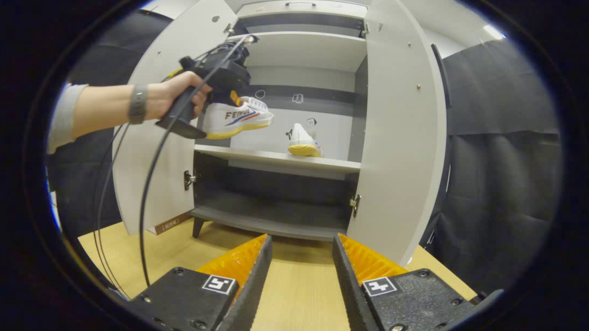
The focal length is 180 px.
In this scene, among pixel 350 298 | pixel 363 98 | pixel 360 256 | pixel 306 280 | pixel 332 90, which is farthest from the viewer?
pixel 332 90

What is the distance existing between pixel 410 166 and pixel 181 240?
62.2 centimetres

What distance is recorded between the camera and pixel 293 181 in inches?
26.47

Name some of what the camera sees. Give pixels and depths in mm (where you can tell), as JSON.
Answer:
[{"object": "white shoe", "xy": [236, 118]}, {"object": "open cabinet", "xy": [301, 52], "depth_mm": 519}]

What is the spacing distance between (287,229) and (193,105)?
1.213 feet

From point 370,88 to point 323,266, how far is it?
1.819 ft

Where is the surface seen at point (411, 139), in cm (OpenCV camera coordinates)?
(15.3, -4.0, 18.8)

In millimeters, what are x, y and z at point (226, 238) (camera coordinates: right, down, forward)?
(-227, 272, 497)

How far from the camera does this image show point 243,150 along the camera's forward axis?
16.76 inches

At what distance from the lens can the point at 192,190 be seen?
17.64 inches

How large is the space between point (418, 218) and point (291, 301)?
326 mm

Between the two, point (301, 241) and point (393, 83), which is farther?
point (301, 241)

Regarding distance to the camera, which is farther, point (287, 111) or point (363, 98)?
point (287, 111)

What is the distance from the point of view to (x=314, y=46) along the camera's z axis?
467mm

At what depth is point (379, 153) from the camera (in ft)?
0.961

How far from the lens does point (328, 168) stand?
48.5cm

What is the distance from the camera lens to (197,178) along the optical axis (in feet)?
1.570

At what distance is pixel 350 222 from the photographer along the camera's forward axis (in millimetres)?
392
